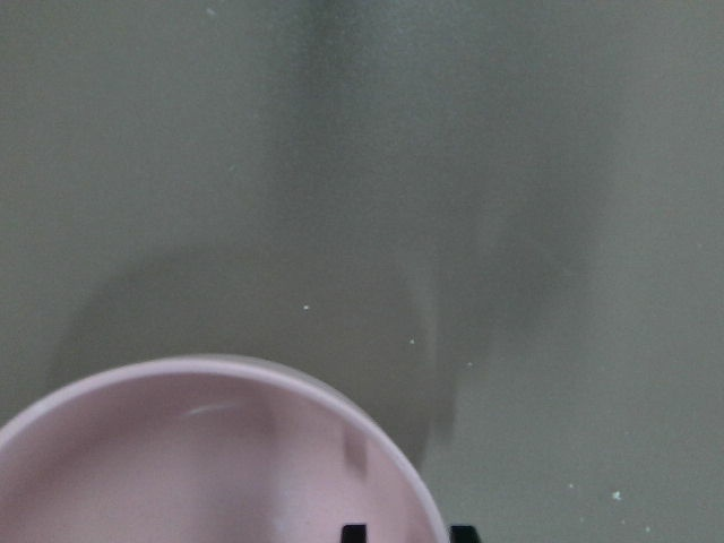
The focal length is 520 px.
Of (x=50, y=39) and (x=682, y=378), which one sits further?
(x=682, y=378)

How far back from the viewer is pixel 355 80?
0.172 metres

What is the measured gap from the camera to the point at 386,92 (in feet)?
0.568

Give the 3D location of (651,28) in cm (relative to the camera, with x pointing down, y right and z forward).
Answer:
(-8.1, 9.7, 17.5)

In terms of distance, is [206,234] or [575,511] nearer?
[206,234]

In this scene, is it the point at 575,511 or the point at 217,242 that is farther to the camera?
the point at 575,511

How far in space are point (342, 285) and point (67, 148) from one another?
0.100m

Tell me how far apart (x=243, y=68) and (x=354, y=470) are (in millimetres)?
142

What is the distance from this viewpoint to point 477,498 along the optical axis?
193 mm

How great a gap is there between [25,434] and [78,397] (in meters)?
0.020

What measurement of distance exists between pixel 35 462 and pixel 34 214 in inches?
3.21

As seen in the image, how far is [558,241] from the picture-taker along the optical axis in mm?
183

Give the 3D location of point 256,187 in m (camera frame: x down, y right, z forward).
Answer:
(-0.028, -0.036, 0.175)

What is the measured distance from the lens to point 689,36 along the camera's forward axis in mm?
177

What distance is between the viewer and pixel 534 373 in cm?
18.8

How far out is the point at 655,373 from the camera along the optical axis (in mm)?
191

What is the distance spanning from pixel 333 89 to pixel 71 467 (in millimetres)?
154

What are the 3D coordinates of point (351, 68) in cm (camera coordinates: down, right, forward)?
(-6.6, -0.4, 17.2)

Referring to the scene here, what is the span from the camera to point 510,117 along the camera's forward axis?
0.176 meters

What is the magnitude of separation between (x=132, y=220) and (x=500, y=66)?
0.435ft

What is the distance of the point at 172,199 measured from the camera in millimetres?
173
